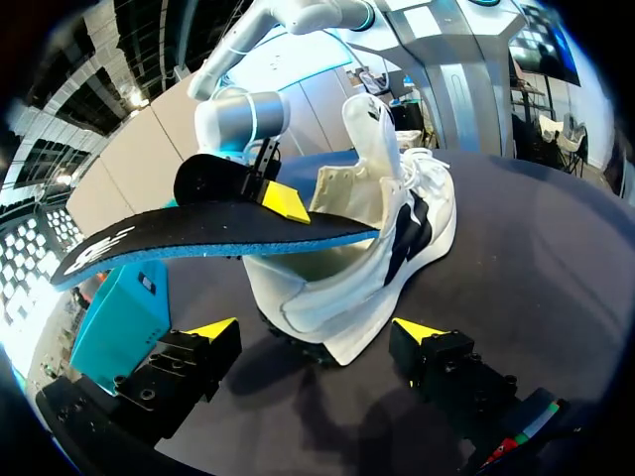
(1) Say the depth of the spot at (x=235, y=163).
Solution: 201 millimetres
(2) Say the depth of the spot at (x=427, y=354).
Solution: 66 millimetres
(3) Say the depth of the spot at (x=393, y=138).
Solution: 143 millimetres
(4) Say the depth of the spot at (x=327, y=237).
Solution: 115 millimetres
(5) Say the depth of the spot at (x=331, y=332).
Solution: 148 millimetres
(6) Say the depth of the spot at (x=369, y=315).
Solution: 161 millimetres
